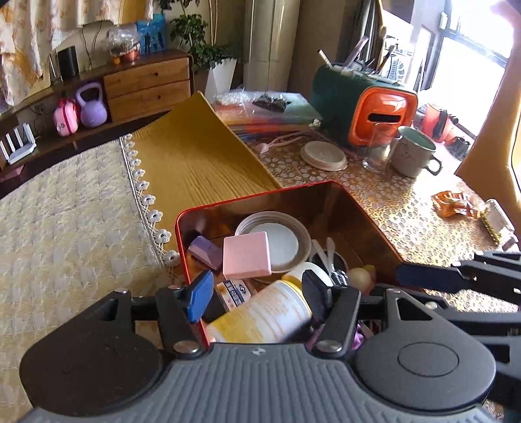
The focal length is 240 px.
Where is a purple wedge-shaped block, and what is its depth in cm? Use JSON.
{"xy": [205, 251], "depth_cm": 23.7}
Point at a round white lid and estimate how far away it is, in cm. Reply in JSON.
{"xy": [283, 239], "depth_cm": 24.4}
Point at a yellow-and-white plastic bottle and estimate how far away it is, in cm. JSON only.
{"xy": [263, 317], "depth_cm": 15.8}
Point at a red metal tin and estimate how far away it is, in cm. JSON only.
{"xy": [347, 222], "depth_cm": 26.3}
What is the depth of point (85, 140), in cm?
118.7
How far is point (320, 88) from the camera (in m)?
0.420
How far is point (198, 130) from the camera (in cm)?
40.3
